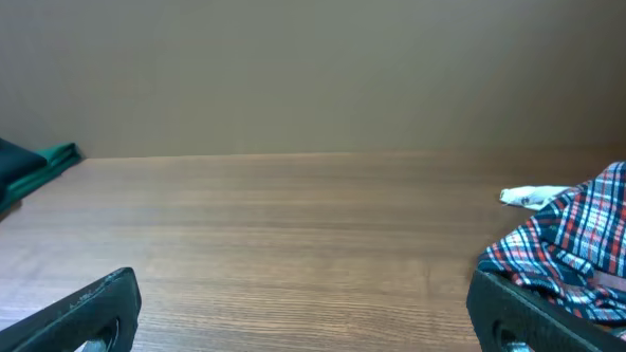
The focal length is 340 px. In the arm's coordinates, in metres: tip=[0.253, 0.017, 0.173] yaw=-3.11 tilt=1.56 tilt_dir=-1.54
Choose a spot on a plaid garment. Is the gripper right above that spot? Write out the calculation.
Plaid garment: pixel (586, 236)
Going straight down, the gripper lands: below the image
Gap right in the image ≈ 0.251 m
Gap up in the image ≈ 0.194 m
Image right, in the arm's axes = (cos(yaw), sin(yaw)) = (cos(-3.11), sin(-3.11)) = (-1.000, -0.032)
Image up, in the arm's axes = (-sin(yaw), cos(yaw)) = (0.032, -1.000)
Move = gap right * image right + gap up * image up = 0.251 * (-1.000, -0.032) + 0.194 * (0.032, -1.000) = (-0.245, -0.202) m
Goal = tip + move = (0.253, 0.017) + (-0.245, -0.202) = (0.008, -0.185) m
Distance to move = sqrt((-0.245)^2 + (-0.202)^2) = 0.318 m
Lined up (within 0.02 m)? 0.318 >= 0.02, so no
